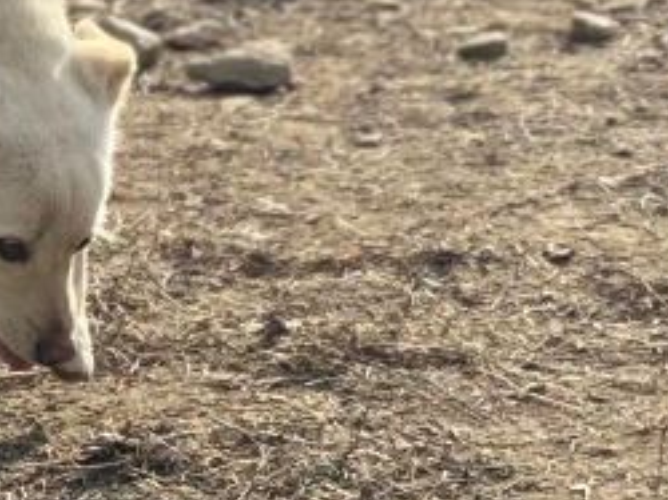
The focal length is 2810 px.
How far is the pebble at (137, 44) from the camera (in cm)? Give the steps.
Edge pixels: (101, 13), (155, 66)
True span: about 15.8 cm
Span in the image = sqrt((155 - 101)^2 + (66 - 13)^2) = 76 px
Distance = focal length * true span / span in the image = 2810 * 15.8 / 76 = 584.2 cm
